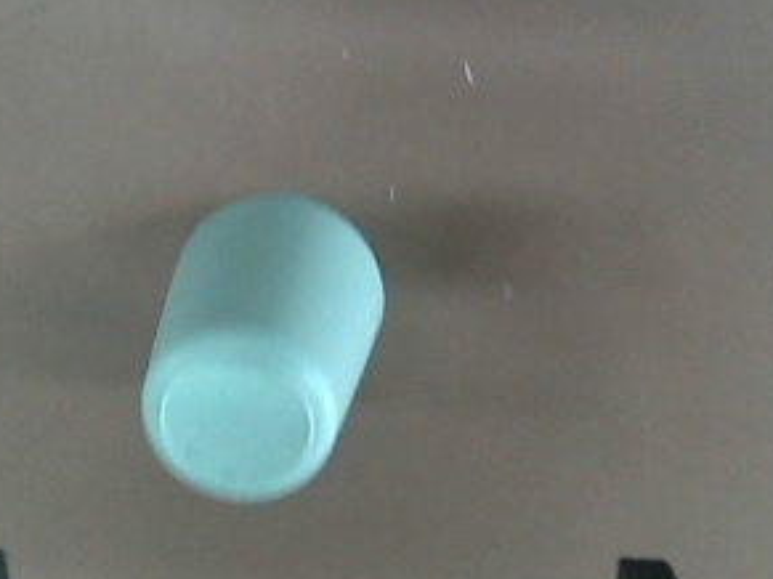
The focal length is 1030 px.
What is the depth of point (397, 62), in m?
0.334
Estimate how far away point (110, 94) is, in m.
0.342
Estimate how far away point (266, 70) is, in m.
0.337
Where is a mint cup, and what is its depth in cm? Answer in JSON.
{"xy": [274, 298], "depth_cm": 30.0}
